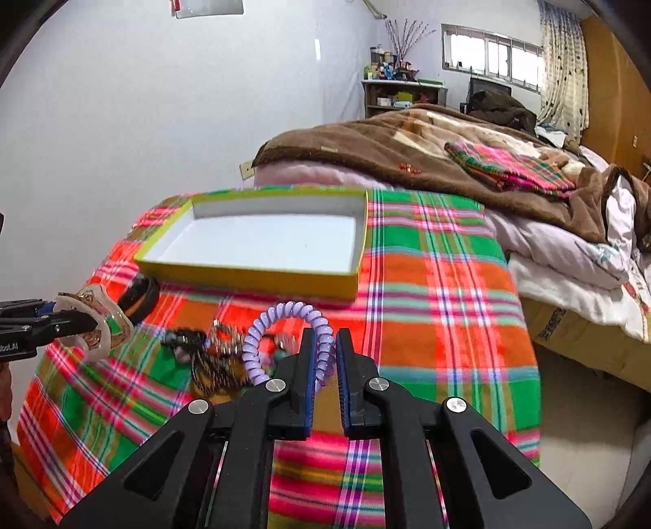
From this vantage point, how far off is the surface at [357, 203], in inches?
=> about 12.3 inches
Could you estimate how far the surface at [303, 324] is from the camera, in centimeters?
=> about 20.8 centimeters
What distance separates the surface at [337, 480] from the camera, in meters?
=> about 0.116 meters
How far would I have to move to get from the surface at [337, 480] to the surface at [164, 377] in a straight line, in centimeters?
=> about 16.4 centimeters
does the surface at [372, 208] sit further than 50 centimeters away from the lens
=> nope
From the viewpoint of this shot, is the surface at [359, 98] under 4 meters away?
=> yep
